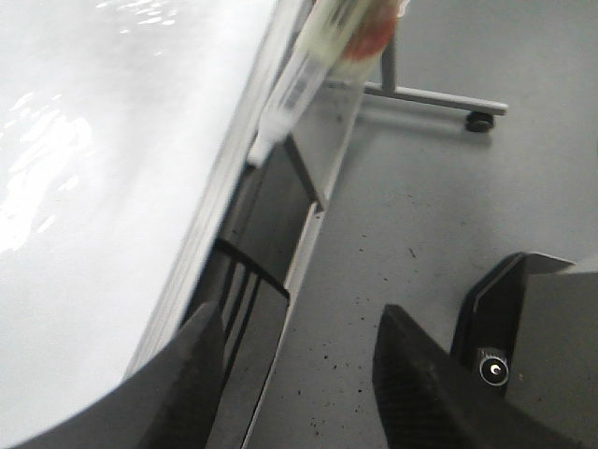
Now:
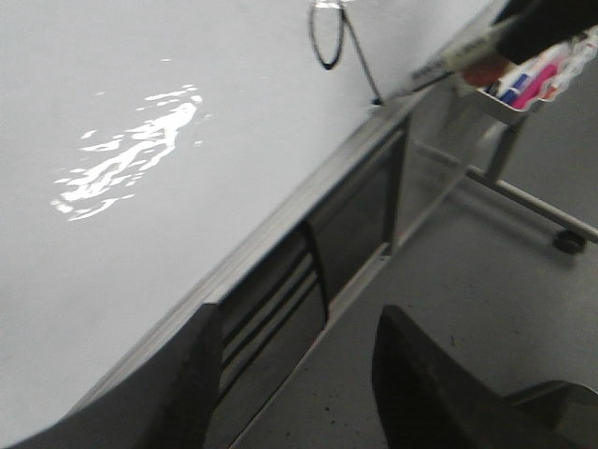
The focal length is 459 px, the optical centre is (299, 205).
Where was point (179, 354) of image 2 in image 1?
on the gripper
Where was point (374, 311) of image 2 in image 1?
[334, 255]
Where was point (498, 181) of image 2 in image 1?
[396, 89]
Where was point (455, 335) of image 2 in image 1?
[411, 245]
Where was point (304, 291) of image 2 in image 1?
[250, 293]
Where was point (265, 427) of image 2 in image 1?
[277, 398]
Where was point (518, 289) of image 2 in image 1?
[450, 182]
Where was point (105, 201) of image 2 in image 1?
out of view
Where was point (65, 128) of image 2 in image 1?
out of view
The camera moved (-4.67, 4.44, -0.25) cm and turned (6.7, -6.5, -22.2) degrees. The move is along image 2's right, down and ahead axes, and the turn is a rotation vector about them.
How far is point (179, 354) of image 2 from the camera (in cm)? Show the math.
Match in image 1: it moves with the camera, so can't triangulate
Estimated depth: about 8.5 cm
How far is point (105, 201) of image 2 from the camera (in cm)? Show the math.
Match in image 1: out of view, so can't triangulate
Estimated depth: about 25.7 cm
